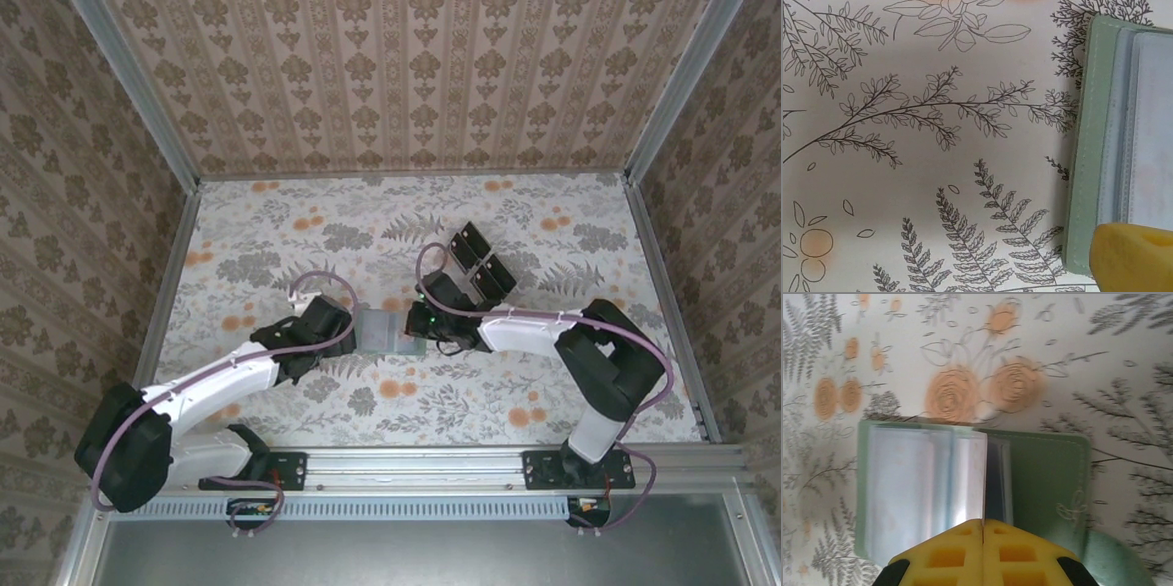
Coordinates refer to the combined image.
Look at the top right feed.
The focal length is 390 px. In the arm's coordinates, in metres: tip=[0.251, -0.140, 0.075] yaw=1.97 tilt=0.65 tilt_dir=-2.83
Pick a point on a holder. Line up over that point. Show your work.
Holder: pixel (1087, 146)
Where the gripper would land: (916, 214)
Offset right in the image ≈ 0.070 m
Offset up in the image ≈ 0.026 m
Image right, in the arm's axes = (cos(yaw), sin(yaw)) = (cos(1.97), sin(1.97)) = (-0.389, 0.921)
Image up, in the arm's axes = (-sin(yaw), cos(yaw)) = (-0.921, -0.389)
Move = offset right · image right + offset up · image up = 0.070 · (-0.389, 0.921) + 0.026 · (-0.921, -0.389) = (-0.051, 0.054) m
Goal = tip + move = (0.251, -0.140) + (-0.051, 0.054) = (0.200, -0.086) m
Distance to move = √((-0.051)² + 0.054²) = 0.074 m
Lined up before moving (within 0.02 m)? 0.074 ≥ 0.02, so no
